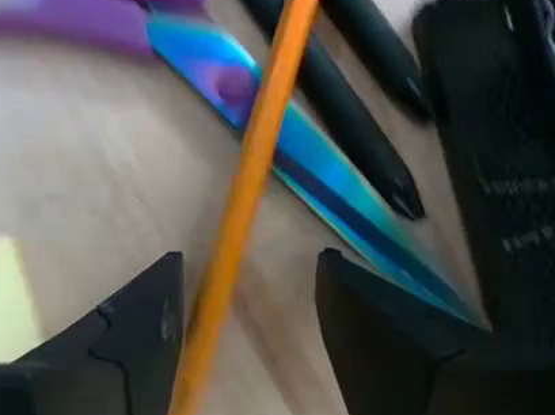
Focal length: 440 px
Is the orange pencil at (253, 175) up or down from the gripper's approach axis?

up

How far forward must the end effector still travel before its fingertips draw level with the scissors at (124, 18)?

3.4 cm

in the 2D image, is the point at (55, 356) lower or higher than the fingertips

lower

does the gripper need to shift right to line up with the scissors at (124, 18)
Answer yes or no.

no

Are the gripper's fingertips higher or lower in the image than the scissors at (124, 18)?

lower

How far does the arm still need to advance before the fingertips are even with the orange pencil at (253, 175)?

1.2 cm

